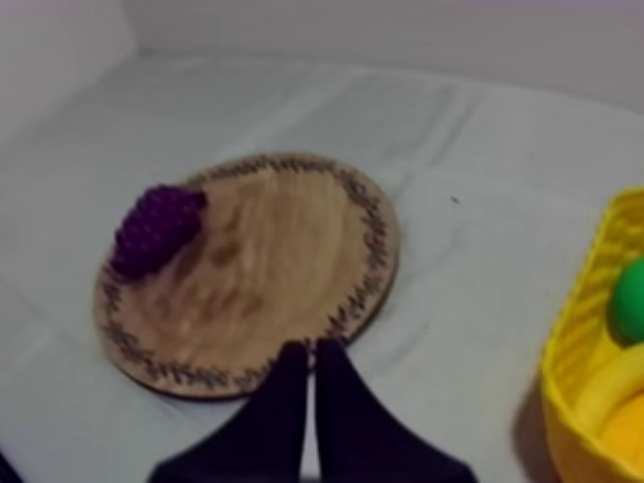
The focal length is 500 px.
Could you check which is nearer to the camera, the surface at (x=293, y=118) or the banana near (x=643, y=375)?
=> It looks like the banana near (x=643, y=375) is nearer.
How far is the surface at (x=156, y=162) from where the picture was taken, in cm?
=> 64.5cm from the camera.
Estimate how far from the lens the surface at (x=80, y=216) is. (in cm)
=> Approximately 59.4cm.
